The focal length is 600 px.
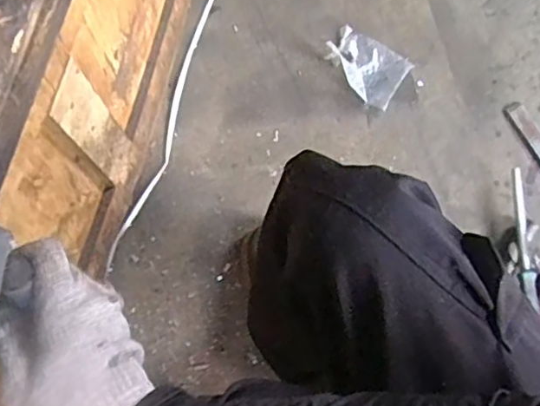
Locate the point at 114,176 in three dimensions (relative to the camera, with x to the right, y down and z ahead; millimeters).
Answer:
(-200, -34, 792)

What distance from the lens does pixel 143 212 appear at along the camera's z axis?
2.825ft

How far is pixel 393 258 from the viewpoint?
0.366 m

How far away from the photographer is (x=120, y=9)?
726mm

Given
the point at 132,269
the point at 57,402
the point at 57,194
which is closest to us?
the point at 57,402

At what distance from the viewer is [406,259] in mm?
366

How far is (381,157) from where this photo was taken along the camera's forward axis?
34.29 inches

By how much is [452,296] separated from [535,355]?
66 mm

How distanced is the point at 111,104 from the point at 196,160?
0.159m

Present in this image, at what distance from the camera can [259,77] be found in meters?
0.909

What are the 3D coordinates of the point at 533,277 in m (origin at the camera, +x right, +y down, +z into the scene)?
(0.353, 0.099, 0.783)

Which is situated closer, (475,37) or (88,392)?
(88,392)

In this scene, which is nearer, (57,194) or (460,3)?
(57,194)

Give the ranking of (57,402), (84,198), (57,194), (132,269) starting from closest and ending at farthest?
(57,402) < (57,194) < (84,198) < (132,269)

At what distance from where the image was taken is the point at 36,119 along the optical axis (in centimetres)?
57.8

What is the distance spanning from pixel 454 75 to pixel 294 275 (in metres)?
0.619

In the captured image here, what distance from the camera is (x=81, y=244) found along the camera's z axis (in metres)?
0.756

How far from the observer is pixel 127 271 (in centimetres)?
83.3

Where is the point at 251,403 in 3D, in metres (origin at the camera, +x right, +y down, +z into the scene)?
(-0.010, 0.116, 0.350)

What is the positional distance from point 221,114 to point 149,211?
17.6cm

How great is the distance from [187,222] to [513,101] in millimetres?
509

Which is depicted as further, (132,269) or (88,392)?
(132,269)

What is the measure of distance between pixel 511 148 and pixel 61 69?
616mm
